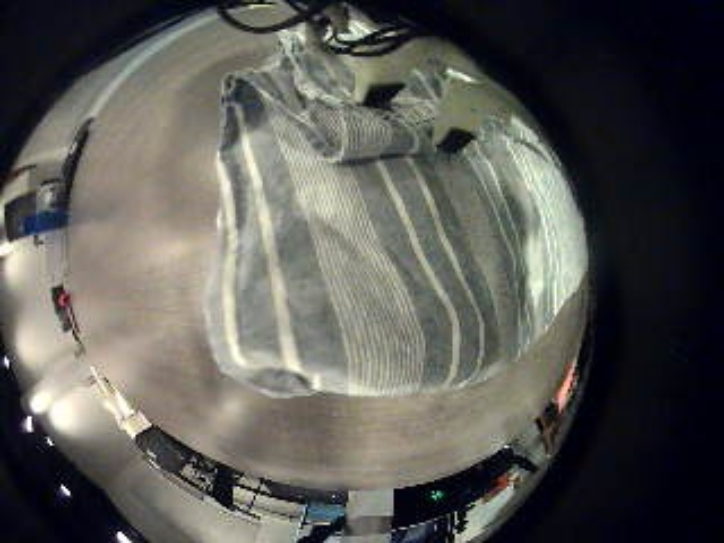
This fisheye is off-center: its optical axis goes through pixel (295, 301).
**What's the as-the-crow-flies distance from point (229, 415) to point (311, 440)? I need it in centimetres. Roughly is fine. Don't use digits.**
eight centimetres

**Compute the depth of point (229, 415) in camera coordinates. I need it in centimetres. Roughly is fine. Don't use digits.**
thirteen centimetres

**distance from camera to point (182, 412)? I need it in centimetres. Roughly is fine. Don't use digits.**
seventeen centimetres

